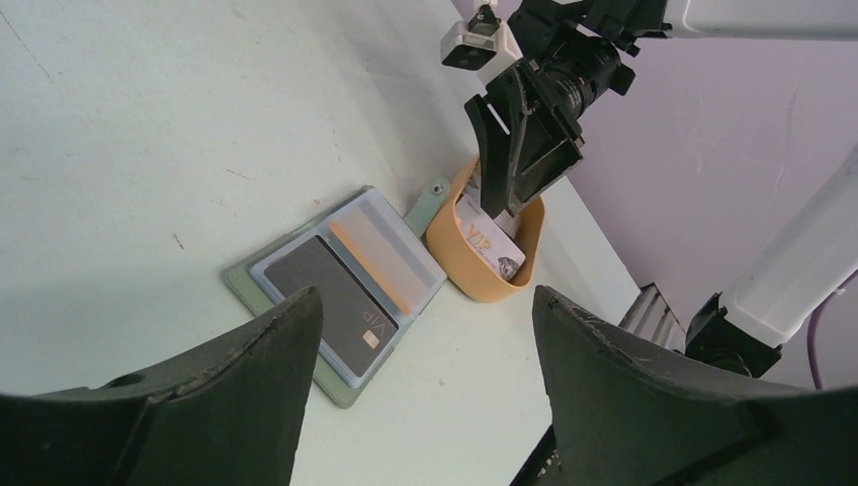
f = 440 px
Operator: Exercise: find the lateral displacement from the fingertips to the black credit card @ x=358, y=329.
Robot: 4.4 cm left
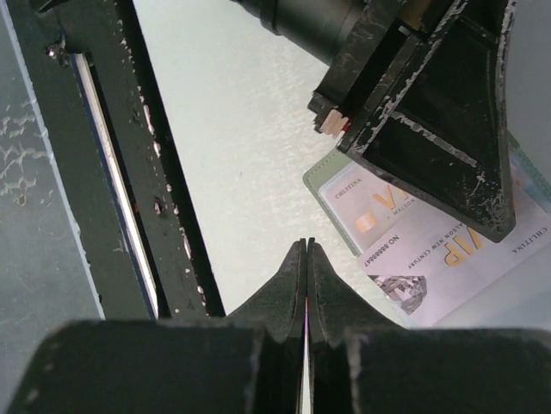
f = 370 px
Operator: Exercise: find the lateral displacement from the fingertips to the white credit card @ x=430, y=262.
Robot: 6.5 cm right
